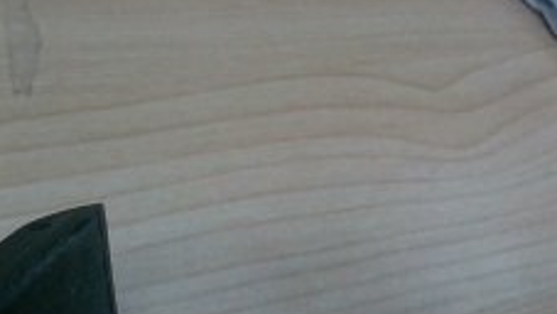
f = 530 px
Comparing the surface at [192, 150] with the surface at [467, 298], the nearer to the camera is the surface at [467, 298].
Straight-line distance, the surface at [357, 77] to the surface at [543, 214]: 0.07 metres.
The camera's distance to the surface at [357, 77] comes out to 0.17 metres.
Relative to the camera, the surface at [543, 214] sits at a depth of 0.14 metres.
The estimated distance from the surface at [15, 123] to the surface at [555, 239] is 0.15 metres.
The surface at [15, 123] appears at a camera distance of 0.15 metres.
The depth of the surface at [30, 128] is 0.15 metres.
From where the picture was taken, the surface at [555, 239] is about 0.14 metres away.
